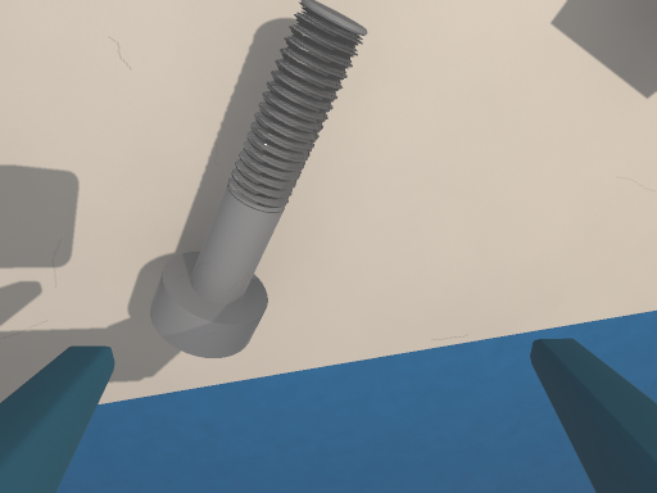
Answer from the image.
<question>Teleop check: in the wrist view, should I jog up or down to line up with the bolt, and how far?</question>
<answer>up 0.2 inches</answer>
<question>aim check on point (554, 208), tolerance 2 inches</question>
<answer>nope</answer>
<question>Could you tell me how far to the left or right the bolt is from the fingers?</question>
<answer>left 0.7 inches</answer>
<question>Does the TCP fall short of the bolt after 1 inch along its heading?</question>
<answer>yep</answer>
